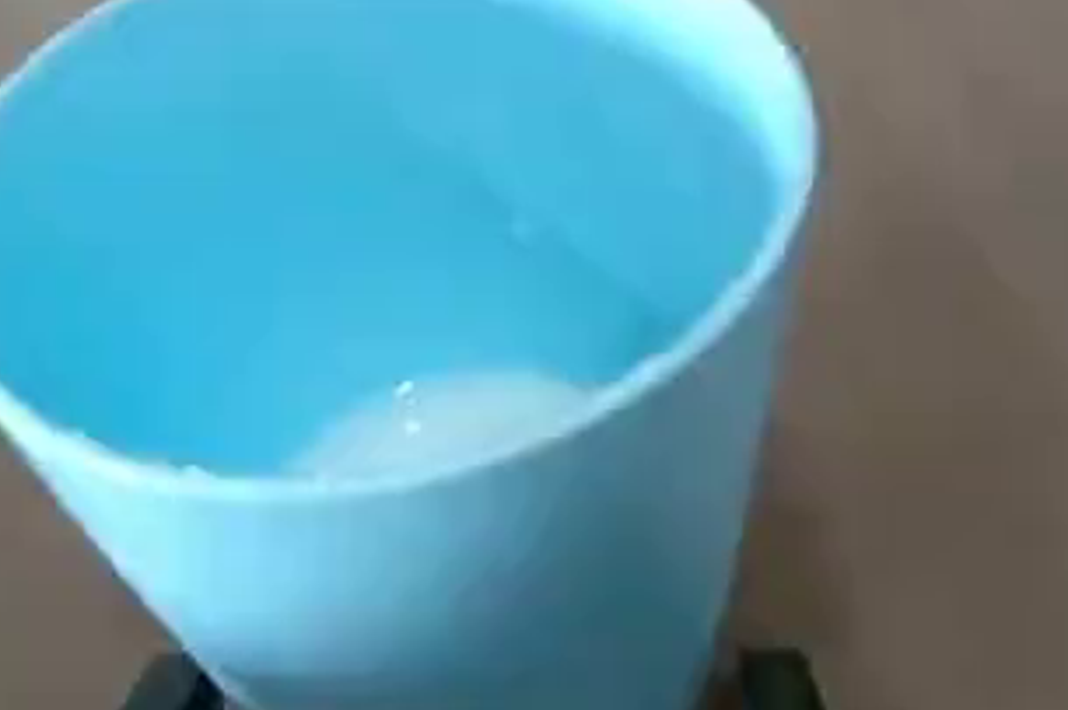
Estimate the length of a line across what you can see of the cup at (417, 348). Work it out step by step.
Actual size ≈ 7.0 cm
Edges: (135, 590), (784, 35)
Size in the image = √((784 - 135)² + (590 - 35)²) = 854 px
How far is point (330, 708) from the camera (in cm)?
11.7
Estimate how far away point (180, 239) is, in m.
0.142
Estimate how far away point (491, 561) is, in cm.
9.8
